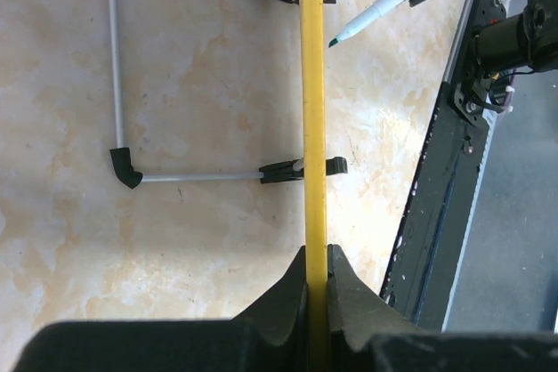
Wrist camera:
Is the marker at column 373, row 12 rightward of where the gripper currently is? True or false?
True
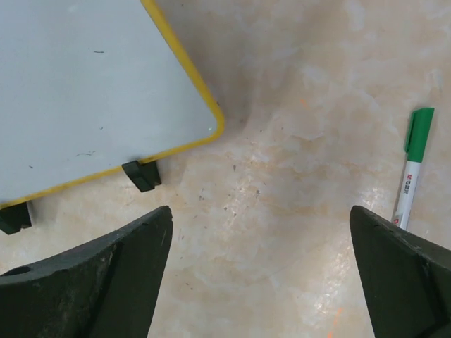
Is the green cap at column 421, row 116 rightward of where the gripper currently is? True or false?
True
